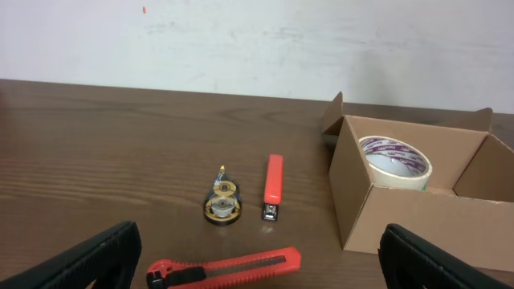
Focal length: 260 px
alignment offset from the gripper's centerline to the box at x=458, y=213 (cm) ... right: 18, down: 9
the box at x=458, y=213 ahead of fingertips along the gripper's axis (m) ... 0.11
